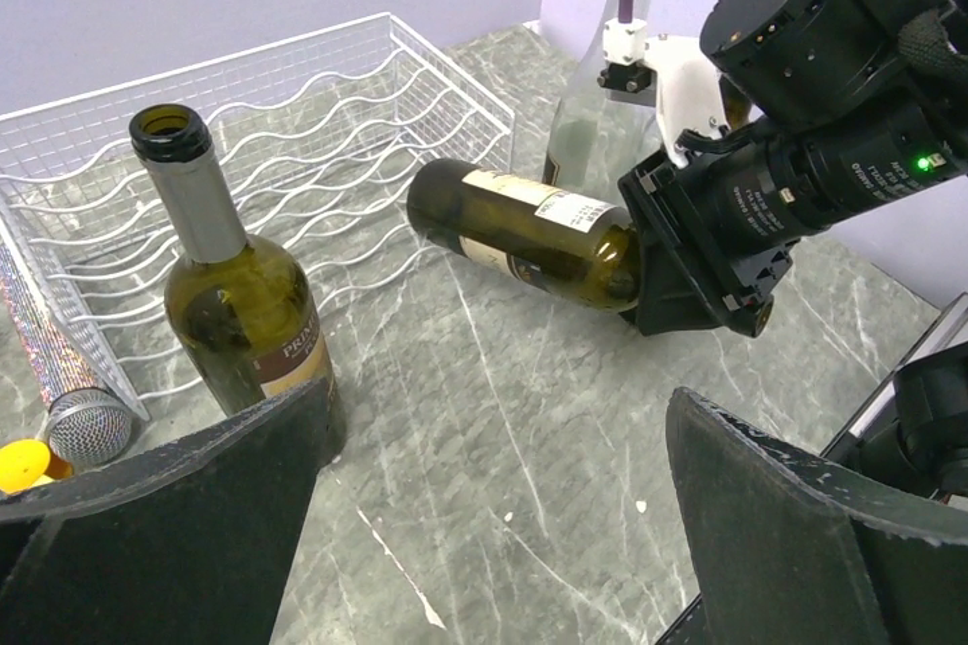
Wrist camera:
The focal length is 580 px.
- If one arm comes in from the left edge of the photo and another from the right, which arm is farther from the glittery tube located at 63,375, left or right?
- right
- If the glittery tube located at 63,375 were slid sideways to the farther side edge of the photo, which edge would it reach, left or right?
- right
